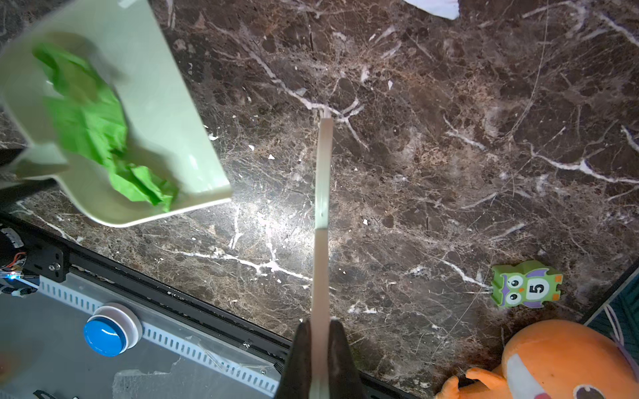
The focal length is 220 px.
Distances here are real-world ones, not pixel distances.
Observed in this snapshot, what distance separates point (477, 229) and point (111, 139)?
0.387 meters

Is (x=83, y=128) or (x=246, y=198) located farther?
(x=246, y=198)

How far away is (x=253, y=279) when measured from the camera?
0.351 m

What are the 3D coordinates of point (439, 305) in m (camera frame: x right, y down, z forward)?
(0.177, 0.132, 0.323)

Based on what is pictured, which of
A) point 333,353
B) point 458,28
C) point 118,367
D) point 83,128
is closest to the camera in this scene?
point 333,353

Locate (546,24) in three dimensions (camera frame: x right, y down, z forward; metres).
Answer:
(0.229, -0.171, 0.224)

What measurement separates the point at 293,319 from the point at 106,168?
0.983ft

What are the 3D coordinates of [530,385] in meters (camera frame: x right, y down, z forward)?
(0.250, 0.193, 0.260)

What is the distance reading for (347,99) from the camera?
265mm

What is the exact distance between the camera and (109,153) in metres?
0.173

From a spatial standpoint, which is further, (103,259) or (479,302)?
(103,259)

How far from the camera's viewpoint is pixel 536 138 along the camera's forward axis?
0.251m

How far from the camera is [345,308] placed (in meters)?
0.344

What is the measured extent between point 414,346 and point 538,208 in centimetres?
24.5

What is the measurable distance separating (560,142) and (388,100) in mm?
195

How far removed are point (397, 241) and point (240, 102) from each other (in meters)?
0.264

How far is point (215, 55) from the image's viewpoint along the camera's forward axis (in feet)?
0.884

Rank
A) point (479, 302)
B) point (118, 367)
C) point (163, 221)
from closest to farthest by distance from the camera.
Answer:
1. point (479, 302)
2. point (163, 221)
3. point (118, 367)

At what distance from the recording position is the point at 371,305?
33.7 centimetres

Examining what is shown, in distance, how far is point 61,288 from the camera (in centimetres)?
40.4

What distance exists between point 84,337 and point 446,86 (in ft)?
2.350

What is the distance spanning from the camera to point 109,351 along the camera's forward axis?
1.252ft

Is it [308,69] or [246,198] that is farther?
[246,198]
